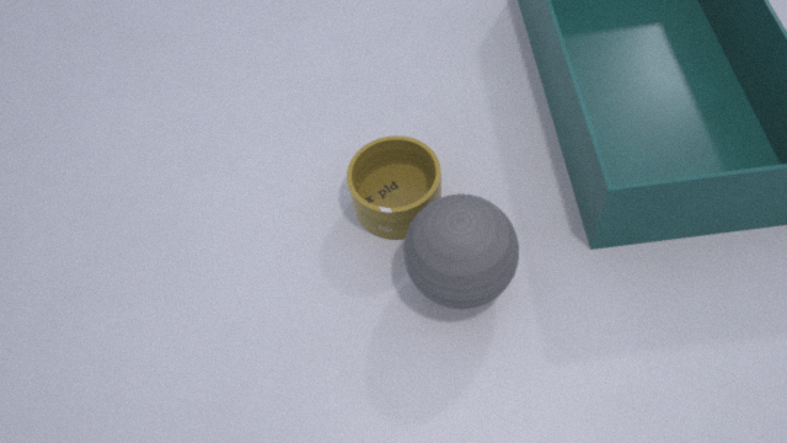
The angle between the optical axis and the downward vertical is 33°.
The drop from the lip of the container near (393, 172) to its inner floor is 0.7 inches.
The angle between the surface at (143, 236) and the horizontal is 0°.
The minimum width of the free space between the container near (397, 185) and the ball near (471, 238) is 0.2 inches.
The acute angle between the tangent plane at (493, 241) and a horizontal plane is 37°.
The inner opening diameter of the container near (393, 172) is 1.5 inches.
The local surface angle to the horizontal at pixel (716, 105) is 0°.
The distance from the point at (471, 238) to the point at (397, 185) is 2.9 inches.
